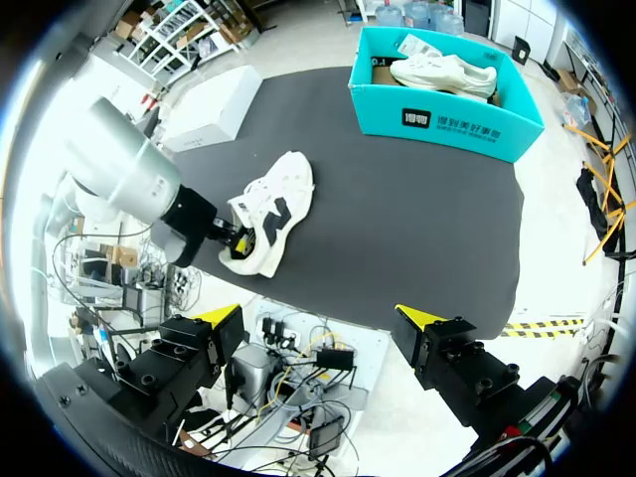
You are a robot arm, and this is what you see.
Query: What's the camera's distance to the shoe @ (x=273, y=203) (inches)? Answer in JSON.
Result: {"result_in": 15.5}
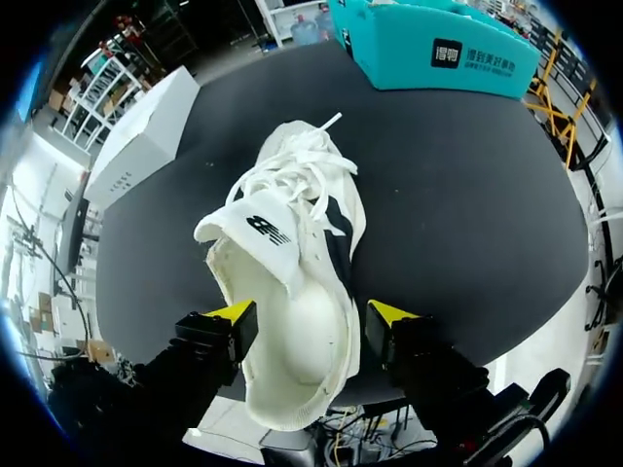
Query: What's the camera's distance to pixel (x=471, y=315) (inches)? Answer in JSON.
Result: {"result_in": 6.3}
